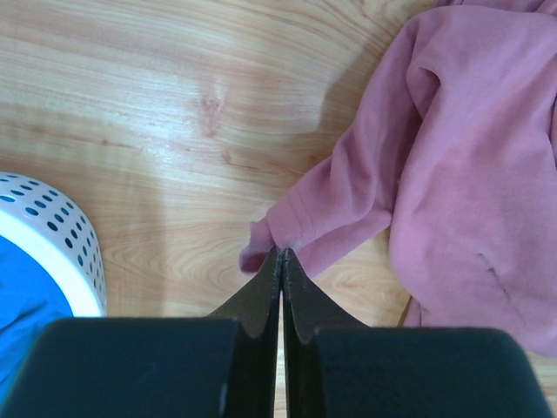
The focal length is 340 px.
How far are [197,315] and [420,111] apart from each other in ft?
0.75

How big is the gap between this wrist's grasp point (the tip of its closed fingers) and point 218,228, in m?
0.11

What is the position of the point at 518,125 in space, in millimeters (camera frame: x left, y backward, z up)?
(-157, -226, 58)

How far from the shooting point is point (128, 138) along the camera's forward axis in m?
0.21

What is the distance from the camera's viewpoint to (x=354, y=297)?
294 mm

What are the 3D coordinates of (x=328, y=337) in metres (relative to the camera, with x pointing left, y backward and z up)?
(-0.004, -0.033, -0.012)

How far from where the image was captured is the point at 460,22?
197 millimetres

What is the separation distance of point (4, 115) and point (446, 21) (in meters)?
0.27

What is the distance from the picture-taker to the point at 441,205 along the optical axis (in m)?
0.26

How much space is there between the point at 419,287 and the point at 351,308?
0.199 ft

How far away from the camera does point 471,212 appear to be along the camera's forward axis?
0.870 feet

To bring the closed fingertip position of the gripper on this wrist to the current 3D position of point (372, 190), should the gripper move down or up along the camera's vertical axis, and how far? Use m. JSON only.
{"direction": "up", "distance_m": 0.035}

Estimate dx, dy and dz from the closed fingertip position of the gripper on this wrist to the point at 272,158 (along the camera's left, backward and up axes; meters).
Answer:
(0.007, -0.085, 0.057)

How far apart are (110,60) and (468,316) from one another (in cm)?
33.1

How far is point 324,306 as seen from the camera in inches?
3.38

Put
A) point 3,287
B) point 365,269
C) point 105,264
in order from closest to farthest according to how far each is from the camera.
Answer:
1. point 3,287
2. point 105,264
3. point 365,269

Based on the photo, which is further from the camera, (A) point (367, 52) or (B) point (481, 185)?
(B) point (481, 185)

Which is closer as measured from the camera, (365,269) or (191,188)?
(191,188)

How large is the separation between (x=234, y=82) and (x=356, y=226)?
0.13 meters

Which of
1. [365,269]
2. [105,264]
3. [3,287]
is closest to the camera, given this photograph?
[3,287]

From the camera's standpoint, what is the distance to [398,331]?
33 millimetres

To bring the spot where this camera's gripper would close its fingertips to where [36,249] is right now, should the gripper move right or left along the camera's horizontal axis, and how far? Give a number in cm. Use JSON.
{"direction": "left", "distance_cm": 10.5}

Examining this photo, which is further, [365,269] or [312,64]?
[365,269]

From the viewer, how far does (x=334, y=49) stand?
0.21m

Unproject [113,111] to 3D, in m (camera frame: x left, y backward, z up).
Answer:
(0.105, -0.207, 0.062)

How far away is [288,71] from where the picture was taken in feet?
0.70

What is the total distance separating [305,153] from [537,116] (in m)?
0.15
